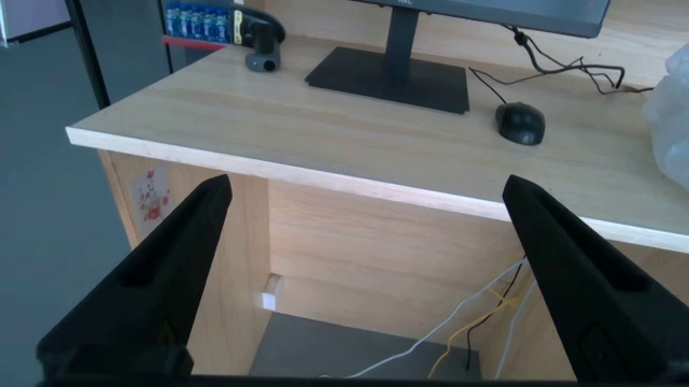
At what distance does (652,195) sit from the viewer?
0.335m

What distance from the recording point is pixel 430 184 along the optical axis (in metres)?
0.308

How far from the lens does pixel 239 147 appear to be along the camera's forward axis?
0.322m

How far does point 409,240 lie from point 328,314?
0.431 meters

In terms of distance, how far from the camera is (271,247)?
3.323 feet

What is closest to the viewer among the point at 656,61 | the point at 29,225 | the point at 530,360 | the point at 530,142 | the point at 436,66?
the point at 530,142

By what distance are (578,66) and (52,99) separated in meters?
2.690

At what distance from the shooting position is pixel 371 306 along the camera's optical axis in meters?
1.108

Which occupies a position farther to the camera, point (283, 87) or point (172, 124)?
point (283, 87)

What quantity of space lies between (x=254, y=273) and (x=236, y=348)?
0.200 m

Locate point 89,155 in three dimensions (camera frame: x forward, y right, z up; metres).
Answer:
(1.780, -1.300, 0.226)

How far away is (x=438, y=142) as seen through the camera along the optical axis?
0.379 meters

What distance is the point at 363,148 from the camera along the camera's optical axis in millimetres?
347

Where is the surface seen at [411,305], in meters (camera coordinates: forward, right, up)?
(1.074, 0.209, -0.327)

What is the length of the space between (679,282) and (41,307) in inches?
70.75

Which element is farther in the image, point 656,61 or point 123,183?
point 656,61

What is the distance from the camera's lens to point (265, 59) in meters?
0.491

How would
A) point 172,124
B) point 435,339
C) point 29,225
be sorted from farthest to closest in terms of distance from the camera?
point 29,225, point 435,339, point 172,124

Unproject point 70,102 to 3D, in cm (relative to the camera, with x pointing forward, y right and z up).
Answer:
(211.4, -166.4, 59.1)

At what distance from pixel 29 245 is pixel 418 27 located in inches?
66.80

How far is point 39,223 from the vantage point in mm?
1495

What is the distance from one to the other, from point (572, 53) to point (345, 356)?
0.989 metres

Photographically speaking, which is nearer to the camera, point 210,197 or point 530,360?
point 210,197
